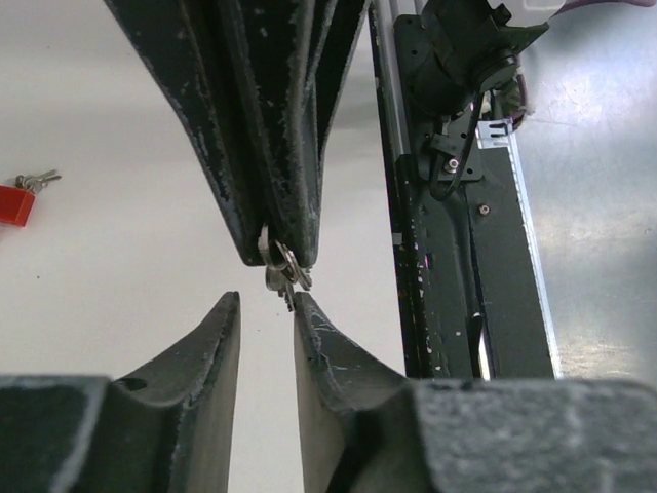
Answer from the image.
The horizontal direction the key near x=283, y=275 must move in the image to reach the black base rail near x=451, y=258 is right.
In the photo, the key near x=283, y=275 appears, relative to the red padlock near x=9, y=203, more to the right.
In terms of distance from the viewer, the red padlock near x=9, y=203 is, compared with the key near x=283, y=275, farther.
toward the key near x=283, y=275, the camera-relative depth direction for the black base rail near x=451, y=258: closer
